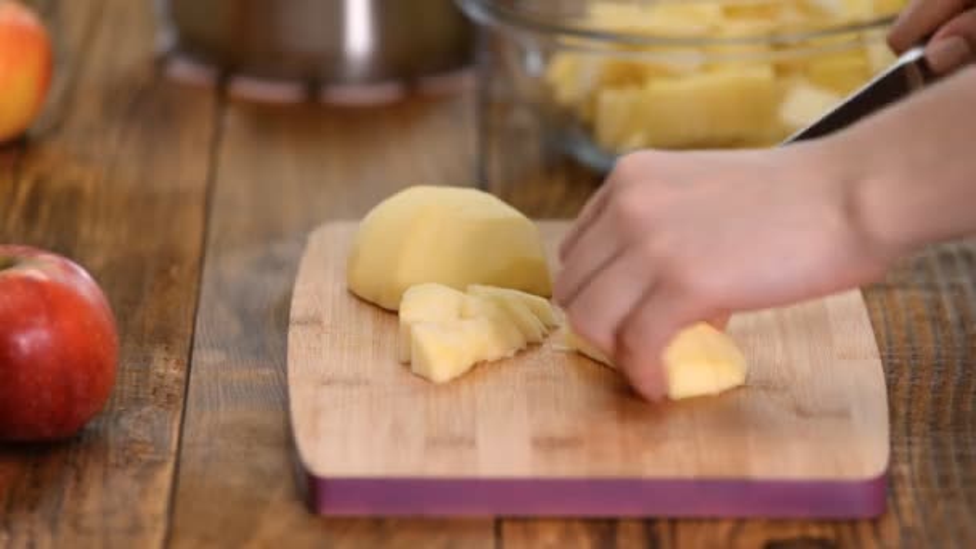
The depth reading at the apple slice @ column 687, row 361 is 38 in.
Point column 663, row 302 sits 36 in from the camera.
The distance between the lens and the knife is 40 in.
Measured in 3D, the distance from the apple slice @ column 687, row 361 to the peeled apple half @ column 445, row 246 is 5 in.
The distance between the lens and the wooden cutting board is 37 in.
